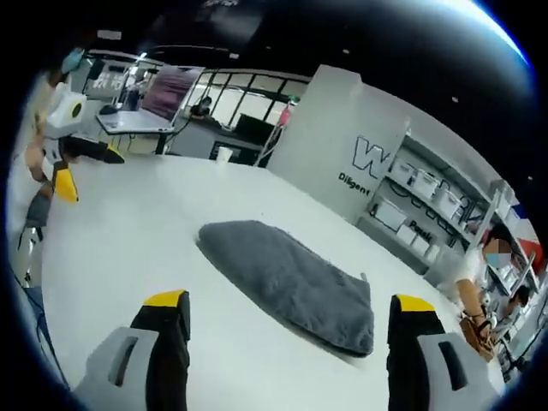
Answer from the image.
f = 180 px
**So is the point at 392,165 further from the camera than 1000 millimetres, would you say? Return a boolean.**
true

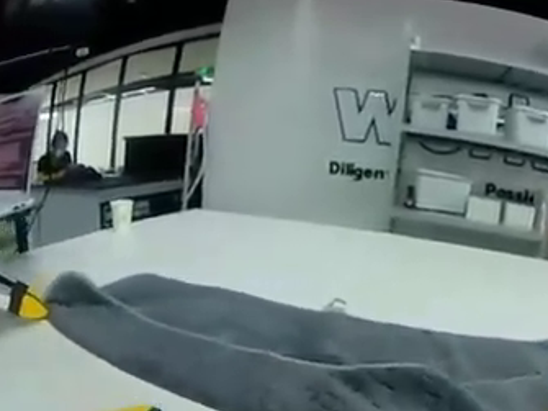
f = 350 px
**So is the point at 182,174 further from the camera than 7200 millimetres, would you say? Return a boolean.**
false

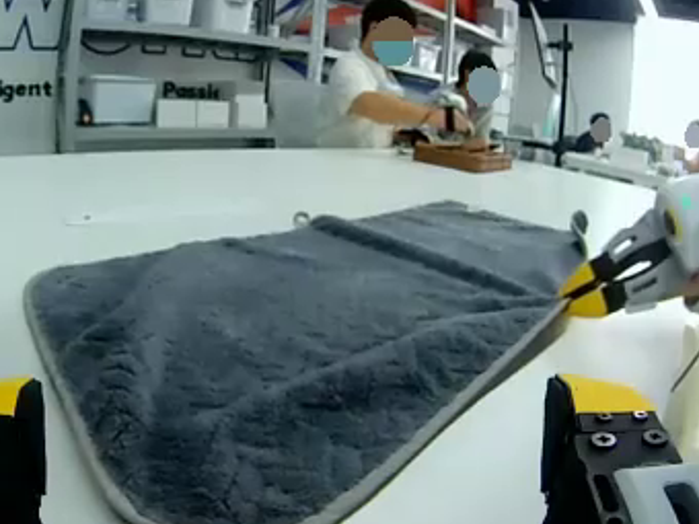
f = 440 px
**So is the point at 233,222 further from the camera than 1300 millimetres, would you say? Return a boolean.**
false

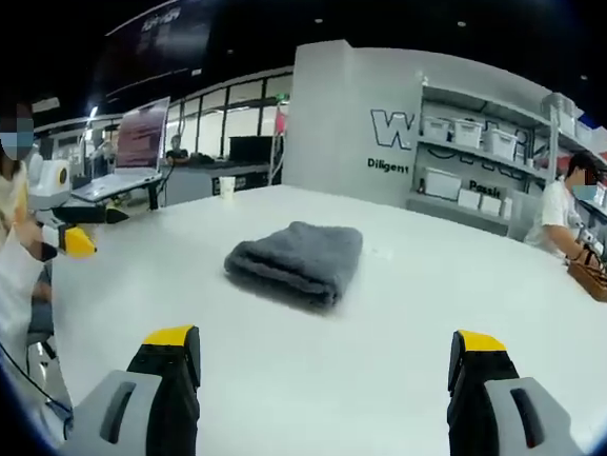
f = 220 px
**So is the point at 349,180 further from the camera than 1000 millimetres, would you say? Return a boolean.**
true

